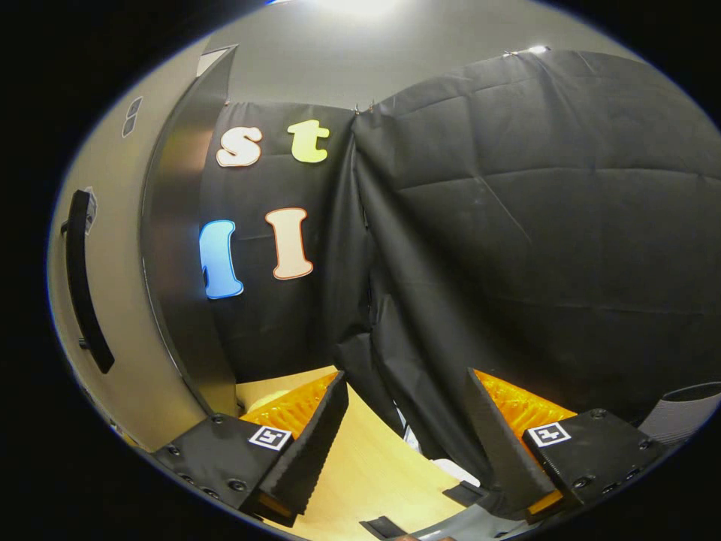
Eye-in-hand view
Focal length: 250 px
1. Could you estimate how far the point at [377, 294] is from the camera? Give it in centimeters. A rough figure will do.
Approx. 103 centimeters
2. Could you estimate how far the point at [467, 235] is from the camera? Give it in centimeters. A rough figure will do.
Approx. 60 centimeters
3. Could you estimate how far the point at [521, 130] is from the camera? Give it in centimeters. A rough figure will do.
Approx. 42 centimeters
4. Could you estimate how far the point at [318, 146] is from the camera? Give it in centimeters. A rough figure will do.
Approx. 96 centimeters
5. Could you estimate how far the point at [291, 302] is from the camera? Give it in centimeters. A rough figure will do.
Approx. 96 centimeters
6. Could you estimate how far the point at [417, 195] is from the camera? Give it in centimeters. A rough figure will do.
Approx. 72 centimeters
